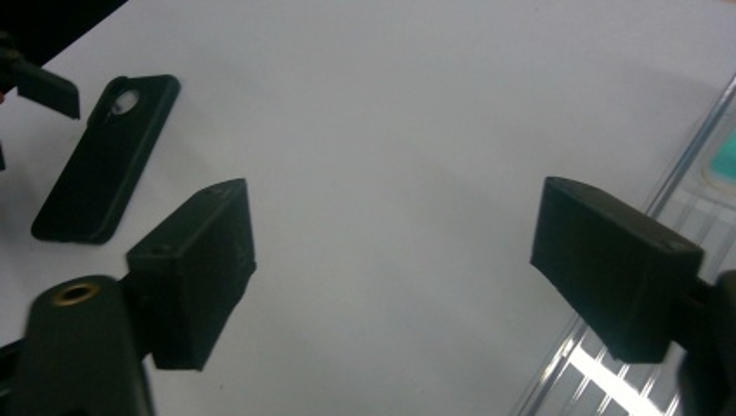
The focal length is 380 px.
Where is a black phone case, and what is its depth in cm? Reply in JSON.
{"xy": [82, 210], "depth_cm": 28.8}
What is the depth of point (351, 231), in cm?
23.3
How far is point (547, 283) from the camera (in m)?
0.19
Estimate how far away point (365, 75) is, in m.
0.29
